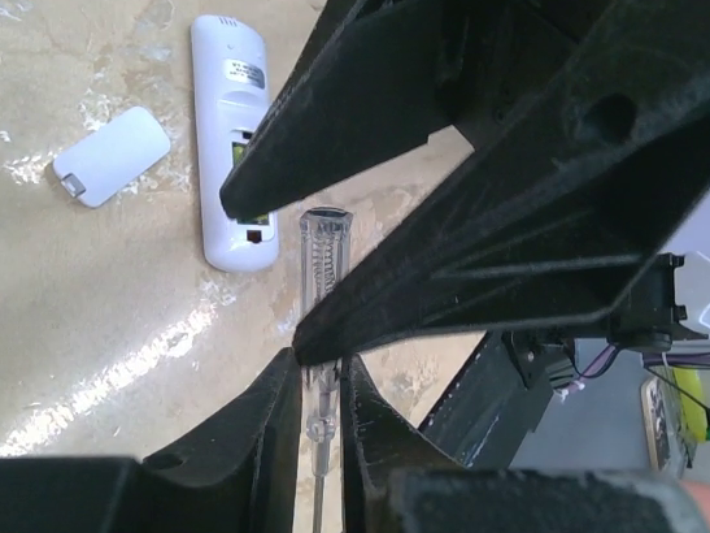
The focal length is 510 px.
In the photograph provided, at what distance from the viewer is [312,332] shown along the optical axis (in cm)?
10.9

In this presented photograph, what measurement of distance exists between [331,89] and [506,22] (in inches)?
1.74

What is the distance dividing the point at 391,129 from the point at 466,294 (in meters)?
0.06

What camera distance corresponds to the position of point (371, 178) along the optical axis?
38.6 cm

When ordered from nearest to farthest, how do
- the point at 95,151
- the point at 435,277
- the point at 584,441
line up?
the point at 435,277 → the point at 95,151 → the point at 584,441

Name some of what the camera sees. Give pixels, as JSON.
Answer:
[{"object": "clear handle", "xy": [322, 252]}]

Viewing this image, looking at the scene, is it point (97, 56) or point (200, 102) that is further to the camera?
point (200, 102)

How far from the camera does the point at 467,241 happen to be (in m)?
0.09

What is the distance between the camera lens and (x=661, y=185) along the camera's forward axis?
0.09 m

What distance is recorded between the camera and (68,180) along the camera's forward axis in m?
0.22

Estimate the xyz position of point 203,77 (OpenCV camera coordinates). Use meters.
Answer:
(-0.082, -0.102, 0.273)

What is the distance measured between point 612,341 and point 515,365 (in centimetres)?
9.7

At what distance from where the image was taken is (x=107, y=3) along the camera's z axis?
25.2 cm

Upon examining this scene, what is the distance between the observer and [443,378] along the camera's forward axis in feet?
1.41

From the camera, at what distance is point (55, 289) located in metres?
0.22

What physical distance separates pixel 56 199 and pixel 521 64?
0.20m

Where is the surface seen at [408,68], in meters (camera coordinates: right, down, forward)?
(0.014, -0.051, 0.132)

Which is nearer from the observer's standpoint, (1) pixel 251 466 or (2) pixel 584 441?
(1) pixel 251 466
